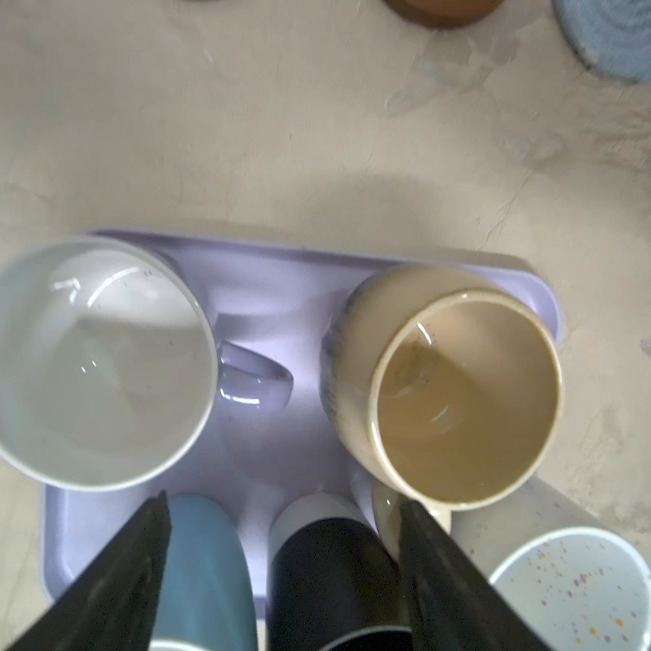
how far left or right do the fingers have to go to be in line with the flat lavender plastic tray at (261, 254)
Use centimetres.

1.0 centimeters to the left

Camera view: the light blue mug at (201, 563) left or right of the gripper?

Left

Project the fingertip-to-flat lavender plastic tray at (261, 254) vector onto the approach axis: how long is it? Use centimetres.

14.7 centimeters

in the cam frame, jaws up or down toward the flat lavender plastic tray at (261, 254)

Up

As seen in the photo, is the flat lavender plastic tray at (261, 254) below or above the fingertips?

Above

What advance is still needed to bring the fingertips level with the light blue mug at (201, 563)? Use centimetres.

4.1 centimeters

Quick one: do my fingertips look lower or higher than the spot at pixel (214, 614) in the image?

Higher

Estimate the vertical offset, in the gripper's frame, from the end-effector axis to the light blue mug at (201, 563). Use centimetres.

8.3 centimeters down

